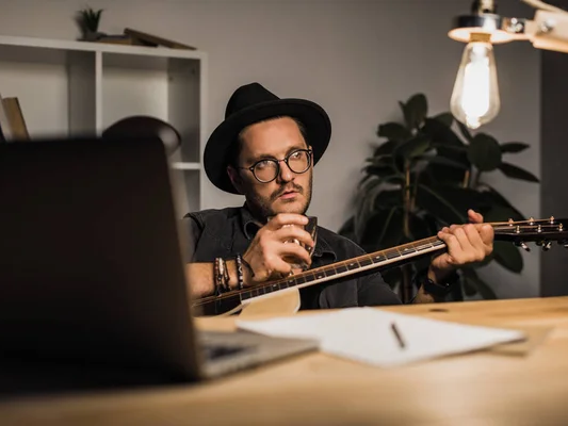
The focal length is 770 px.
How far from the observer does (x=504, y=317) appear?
3.11ft

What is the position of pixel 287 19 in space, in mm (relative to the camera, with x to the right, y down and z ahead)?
(15, -892, 3557)

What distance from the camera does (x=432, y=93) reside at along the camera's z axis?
3.86 m

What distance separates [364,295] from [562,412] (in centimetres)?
151

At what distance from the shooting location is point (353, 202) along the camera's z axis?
367 centimetres

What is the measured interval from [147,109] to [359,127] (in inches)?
40.5

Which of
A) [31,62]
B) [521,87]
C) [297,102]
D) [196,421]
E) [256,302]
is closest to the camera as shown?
[196,421]

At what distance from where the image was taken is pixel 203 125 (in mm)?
3002

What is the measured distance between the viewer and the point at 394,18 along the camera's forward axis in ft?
12.4

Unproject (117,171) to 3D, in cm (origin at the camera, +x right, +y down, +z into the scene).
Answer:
(-13, -3, 59)

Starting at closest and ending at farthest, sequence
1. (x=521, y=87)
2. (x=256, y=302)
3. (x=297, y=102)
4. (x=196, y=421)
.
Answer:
1. (x=196, y=421)
2. (x=256, y=302)
3. (x=297, y=102)
4. (x=521, y=87)

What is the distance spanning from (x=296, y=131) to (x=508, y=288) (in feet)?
7.29

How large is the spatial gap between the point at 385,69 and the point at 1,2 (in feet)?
5.80

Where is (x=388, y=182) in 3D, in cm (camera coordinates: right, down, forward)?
(48, -14, 355)

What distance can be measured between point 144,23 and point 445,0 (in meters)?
1.56

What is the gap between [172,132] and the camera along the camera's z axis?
313 cm

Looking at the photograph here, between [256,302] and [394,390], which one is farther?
[256,302]

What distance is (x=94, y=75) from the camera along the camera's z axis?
288cm

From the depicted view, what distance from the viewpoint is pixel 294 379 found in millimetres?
606

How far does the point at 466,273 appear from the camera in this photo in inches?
130

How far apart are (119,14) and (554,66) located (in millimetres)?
2201

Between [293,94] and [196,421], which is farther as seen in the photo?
[293,94]

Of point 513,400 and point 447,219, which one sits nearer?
point 513,400
